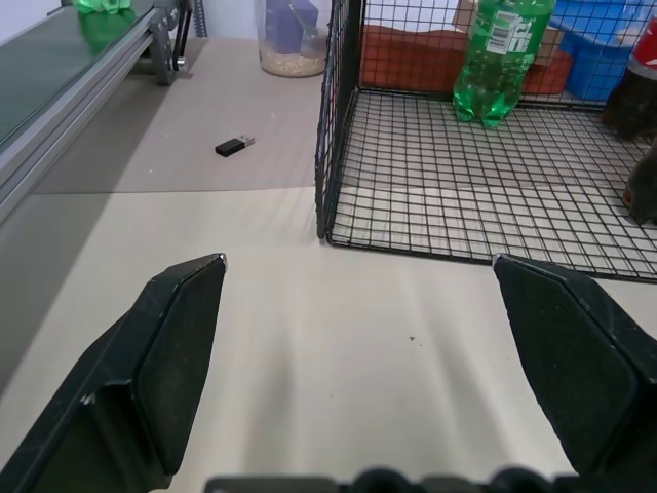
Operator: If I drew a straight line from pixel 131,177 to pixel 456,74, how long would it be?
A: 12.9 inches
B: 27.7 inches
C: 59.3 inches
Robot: A
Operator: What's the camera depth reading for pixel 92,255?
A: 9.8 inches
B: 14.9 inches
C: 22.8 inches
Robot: A
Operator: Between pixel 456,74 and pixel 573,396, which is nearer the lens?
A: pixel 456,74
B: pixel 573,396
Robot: B
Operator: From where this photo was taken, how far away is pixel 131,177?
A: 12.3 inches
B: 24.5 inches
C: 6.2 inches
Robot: A
